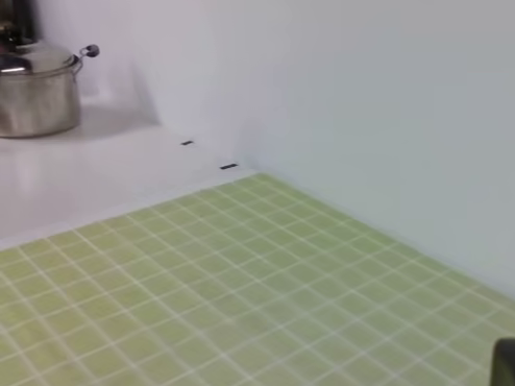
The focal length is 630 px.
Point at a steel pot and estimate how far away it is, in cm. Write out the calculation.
Pixel: (40, 104)
Edge pixels: (50, 46), (50, 134)
Size in pixels = 134 − 46 = 88 px
Physical size ≈ 17.3 cm
Depth = focal length × physical size ÷ size in pixels = 630 × 17.3 ÷ 88 = 123.9 cm
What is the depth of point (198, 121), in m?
1.22
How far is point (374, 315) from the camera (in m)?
0.75
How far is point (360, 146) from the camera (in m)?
0.92
